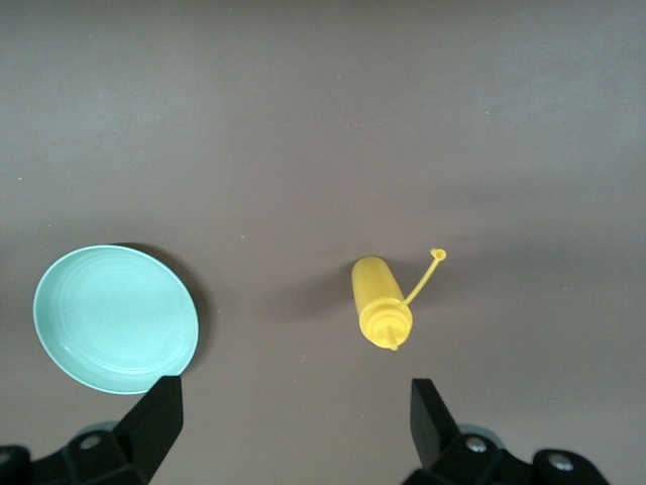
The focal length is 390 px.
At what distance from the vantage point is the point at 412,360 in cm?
51.4

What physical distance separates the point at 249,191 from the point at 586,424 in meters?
0.560

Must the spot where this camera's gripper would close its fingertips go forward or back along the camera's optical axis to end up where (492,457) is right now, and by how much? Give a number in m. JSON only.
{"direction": "back", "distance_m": 0.065}

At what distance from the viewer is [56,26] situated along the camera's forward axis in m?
0.414

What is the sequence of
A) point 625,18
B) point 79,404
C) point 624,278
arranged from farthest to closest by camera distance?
point 79,404 > point 624,278 > point 625,18

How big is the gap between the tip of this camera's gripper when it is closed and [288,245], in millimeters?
318

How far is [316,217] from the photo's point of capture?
46.6cm

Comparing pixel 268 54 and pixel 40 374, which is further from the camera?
pixel 40 374

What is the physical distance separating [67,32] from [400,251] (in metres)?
0.441

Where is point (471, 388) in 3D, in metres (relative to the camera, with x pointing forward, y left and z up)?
(0.525, -0.198, -0.195)

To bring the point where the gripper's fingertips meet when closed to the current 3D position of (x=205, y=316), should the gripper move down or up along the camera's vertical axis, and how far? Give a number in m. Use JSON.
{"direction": "down", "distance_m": 0.033}

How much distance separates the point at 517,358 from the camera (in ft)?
1.687

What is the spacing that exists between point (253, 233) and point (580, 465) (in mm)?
411

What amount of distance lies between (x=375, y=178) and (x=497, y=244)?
0.170 m

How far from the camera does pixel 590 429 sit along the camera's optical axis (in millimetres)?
544

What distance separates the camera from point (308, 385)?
0.523 meters

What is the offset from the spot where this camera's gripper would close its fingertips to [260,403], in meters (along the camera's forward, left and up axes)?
(0.366, 0.077, -0.157)

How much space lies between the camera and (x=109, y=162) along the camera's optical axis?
0.449 m

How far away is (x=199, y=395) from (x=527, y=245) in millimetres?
468

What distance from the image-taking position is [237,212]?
46.4cm

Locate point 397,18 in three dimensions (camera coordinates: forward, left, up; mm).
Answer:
(413, -77, 240)

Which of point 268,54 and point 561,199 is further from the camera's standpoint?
point 561,199

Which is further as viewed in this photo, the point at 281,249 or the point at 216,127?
the point at 281,249

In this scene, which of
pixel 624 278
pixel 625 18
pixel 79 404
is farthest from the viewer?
pixel 79 404

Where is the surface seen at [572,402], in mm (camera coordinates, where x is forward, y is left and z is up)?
(533, -341, -218)

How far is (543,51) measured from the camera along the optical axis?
422 millimetres

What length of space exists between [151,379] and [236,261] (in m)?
0.193
